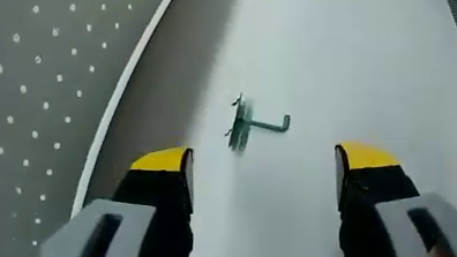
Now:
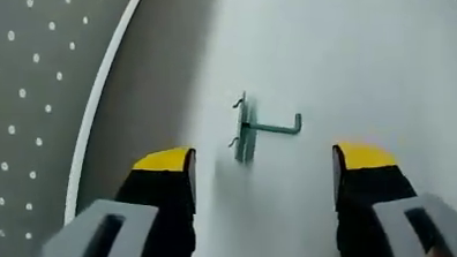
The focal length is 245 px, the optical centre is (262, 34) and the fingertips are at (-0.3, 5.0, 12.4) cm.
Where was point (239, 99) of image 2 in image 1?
[237, 98]
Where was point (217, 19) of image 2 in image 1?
[231, 32]
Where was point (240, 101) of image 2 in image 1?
[238, 100]
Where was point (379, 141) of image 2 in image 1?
[377, 142]
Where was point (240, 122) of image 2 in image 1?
[235, 118]
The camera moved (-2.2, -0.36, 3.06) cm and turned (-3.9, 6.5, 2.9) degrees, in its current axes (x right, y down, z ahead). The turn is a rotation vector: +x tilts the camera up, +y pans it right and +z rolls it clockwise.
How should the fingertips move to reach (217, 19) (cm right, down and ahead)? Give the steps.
Match in image 1: (231, 32)
Lens distortion: too large to triangulate
Depth ≈ 21.2 cm
Right of the camera = (x − centre x) × depth ÷ focal length = (217 − 262) × 21.2 ÷ 245 = -3.9 cm
Down from the camera = (y − centre y) × depth ÷ focal length = (19 − 34) × 21.2 ÷ 245 = -1.3 cm
Offset = (right, down, depth) − fingertips = (-3.9, -1.3, 21.2) − (-0.3, 5.0, 12.4) = (-3.6, -6.3, 8.8) cm
Would the fingertips close on that exact spot? no
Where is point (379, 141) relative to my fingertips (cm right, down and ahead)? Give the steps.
Match in image 1: (377, 142)
Lens distortion: too large to triangulate
Depth ≈ 14.3 cm
Right of the camera ≈ 8.1 cm
Down from the camera ≈ 7.3 cm
Offset = (right, down, depth) − fingertips = (8.1, 7.3, 14.3) − (-0.3, 5.0, 12.4) = (8.4, 2.3, 1.9) cm
Would the fingertips close on that exact spot? no
